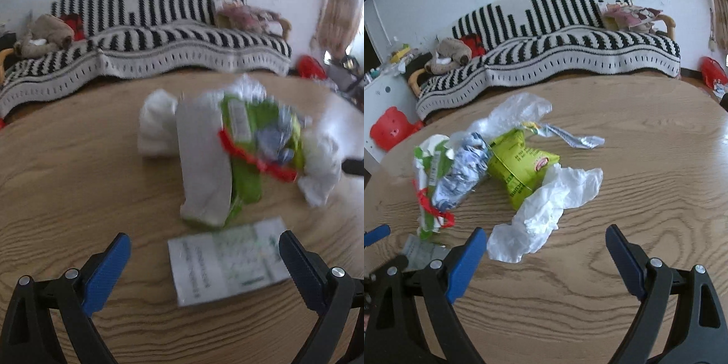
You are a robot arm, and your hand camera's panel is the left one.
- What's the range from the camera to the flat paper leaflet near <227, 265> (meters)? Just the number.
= 0.130
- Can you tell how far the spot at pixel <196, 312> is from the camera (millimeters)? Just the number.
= 120
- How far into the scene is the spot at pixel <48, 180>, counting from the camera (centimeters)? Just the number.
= 20.0
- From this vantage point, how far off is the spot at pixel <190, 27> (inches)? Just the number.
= 36.7
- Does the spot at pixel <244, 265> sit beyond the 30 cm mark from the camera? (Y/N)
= N
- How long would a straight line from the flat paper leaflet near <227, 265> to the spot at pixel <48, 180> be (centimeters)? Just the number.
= 22.4
